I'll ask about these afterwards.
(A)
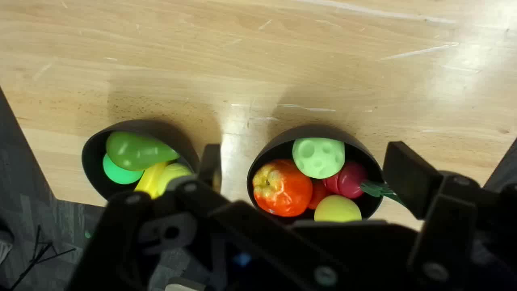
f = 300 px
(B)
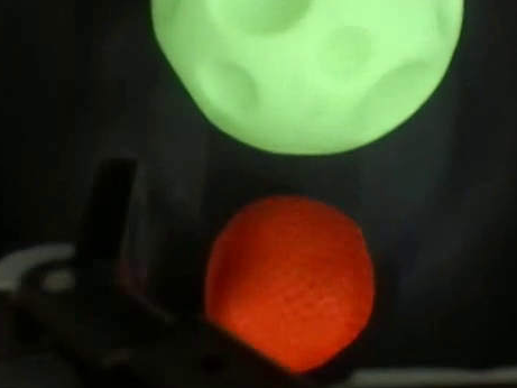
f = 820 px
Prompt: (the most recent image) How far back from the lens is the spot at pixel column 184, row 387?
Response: 8.4 centimetres.

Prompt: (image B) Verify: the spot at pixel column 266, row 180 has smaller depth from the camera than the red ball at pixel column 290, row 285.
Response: No.

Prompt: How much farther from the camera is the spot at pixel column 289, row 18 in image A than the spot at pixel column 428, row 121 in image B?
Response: 10.0 centimetres.

